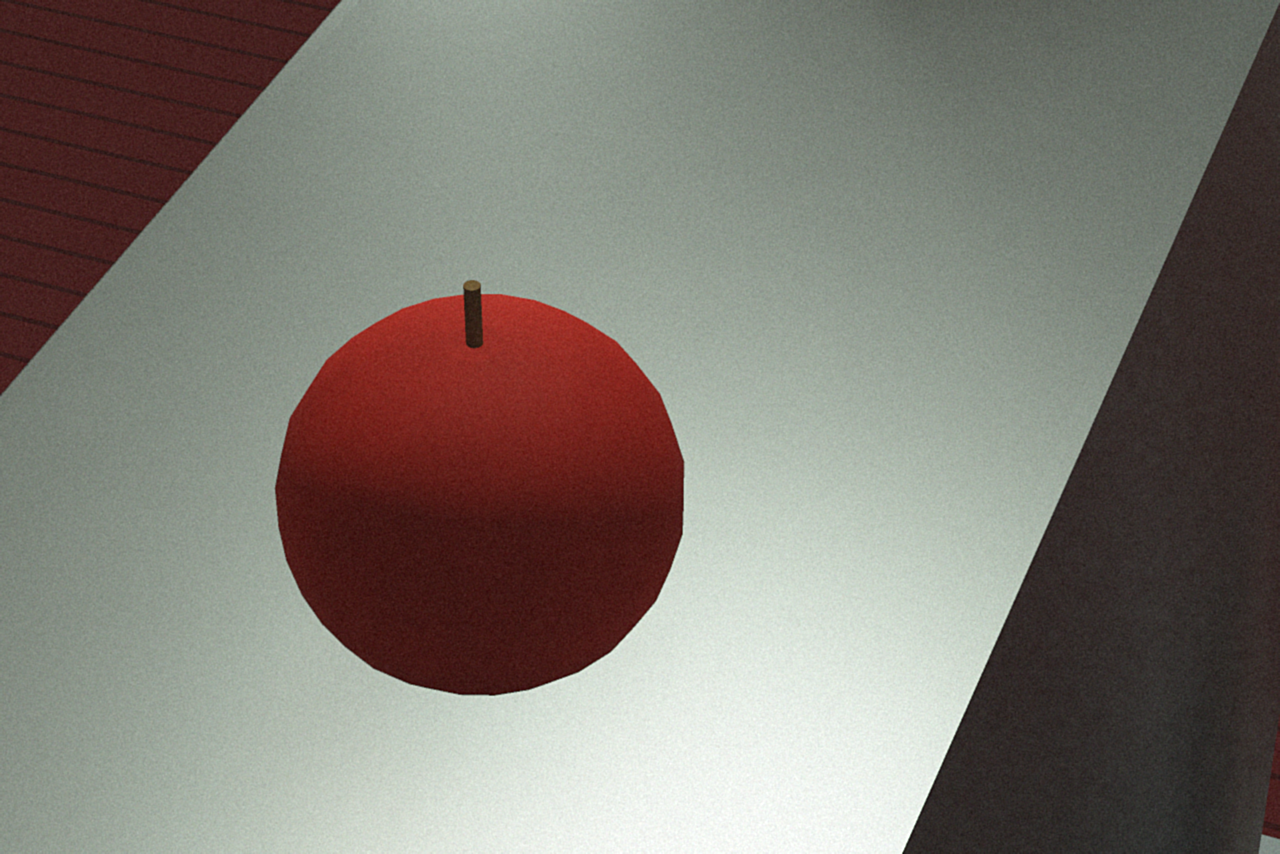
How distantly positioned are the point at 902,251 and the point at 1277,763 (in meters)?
1.848

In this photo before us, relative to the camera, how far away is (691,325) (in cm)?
58.0

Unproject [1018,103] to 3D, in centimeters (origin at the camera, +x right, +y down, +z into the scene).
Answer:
(7.1, -6.0, 63.4)

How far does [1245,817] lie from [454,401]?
21.48 inches

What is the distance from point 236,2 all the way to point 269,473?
8.865 feet

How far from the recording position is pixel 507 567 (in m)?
0.472

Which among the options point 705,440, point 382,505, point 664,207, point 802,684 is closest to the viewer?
point 382,505

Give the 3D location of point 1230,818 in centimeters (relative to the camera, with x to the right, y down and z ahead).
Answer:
(16.1, 10.7, 92.8)

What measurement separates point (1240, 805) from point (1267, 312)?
23.5 cm

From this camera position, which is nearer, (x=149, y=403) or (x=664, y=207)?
(x=149, y=403)

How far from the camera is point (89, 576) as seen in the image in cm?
52.9

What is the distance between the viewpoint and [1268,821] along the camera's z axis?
2.335m

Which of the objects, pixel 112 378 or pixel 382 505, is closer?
pixel 382 505

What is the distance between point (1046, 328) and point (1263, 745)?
42.4 cm

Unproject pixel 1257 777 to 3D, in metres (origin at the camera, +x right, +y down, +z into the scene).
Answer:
(0.178, 0.101, 0.978)

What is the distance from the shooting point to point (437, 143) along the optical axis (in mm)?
625

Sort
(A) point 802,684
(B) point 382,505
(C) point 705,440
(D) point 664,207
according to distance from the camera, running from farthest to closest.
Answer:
(D) point 664,207 → (C) point 705,440 → (A) point 802,684 → (B) point 382,505

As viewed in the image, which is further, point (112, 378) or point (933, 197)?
point (933, 197)

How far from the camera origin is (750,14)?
66.0cm

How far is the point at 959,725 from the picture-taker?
502 mm

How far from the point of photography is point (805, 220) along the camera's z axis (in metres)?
0.604

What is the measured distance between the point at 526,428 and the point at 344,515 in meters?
0.029

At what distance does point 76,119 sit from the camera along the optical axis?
9.981 ft
